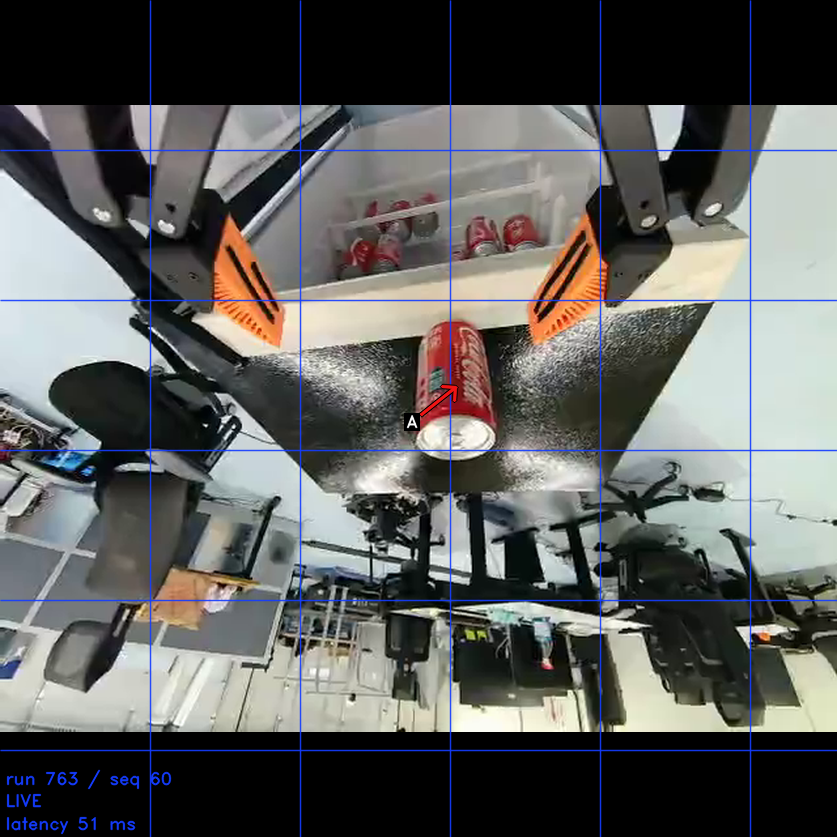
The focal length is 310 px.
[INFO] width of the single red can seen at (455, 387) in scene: 56 millimeters.
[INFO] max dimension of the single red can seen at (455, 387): 112 millimeters.
